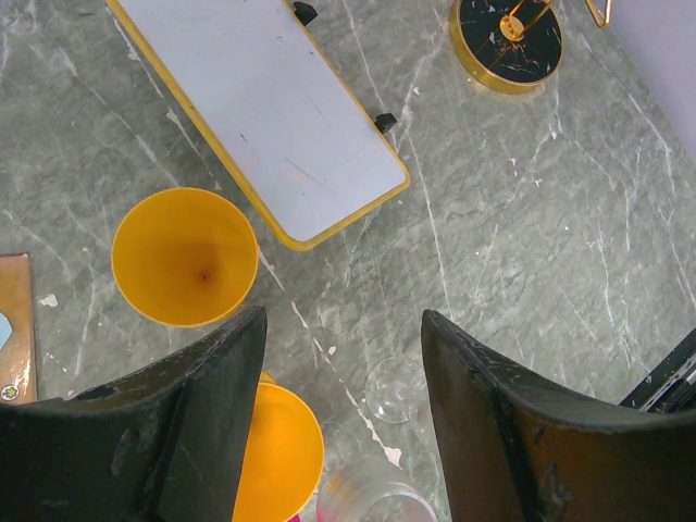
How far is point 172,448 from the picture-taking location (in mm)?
77

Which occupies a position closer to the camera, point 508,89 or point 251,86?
point 251,86

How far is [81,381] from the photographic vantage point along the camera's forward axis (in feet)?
1.208

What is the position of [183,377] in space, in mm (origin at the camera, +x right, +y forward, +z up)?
(-33, 85, -23)

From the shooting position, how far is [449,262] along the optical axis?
479 mm

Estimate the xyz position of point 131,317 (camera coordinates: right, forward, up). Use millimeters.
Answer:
(-197, 386, -49)

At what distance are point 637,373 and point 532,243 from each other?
0.700ft

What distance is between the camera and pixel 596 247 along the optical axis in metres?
0.537

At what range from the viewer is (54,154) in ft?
1.280

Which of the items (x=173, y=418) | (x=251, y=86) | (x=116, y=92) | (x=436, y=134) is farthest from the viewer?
(x=436, y=134)

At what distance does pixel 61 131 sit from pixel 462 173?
41.8cm

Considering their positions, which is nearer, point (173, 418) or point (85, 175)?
point (173, 418)

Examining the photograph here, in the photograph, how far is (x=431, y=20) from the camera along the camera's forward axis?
523 mm

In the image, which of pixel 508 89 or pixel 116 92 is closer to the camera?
pixel 116 92

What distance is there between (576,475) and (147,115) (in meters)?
0.461

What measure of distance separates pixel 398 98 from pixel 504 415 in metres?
0.471

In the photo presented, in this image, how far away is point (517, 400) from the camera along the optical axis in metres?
0.075

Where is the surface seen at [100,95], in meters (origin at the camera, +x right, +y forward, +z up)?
(-0.239, 0.409, 0.164)

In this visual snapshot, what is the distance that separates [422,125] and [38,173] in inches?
15.53

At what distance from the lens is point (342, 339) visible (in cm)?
43.4

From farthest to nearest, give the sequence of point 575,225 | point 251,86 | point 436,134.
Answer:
point 575,225 > point 436,134 > point 251,86

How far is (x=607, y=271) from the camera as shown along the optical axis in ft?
1.758

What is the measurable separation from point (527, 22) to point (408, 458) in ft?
1.781
